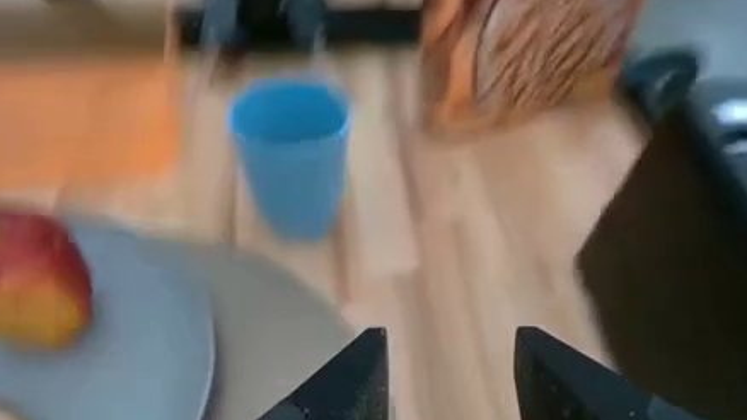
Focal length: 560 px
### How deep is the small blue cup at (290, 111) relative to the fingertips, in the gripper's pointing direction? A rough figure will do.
12 inches or so.

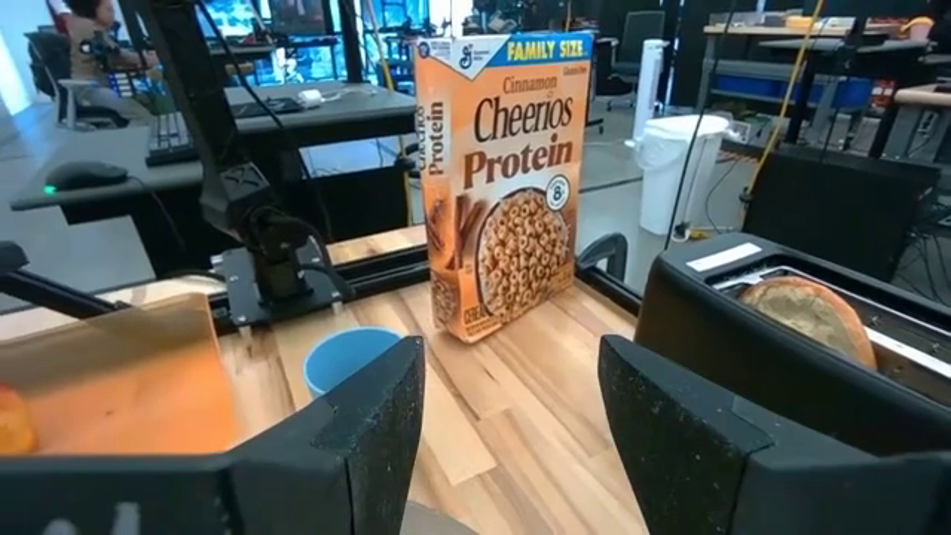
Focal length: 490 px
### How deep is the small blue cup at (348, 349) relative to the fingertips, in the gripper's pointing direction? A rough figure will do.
9 inches or so.

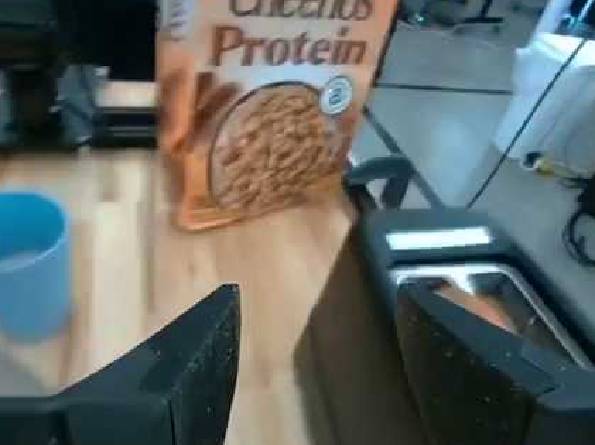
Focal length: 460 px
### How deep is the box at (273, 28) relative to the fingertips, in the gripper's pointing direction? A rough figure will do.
12 inches or so.

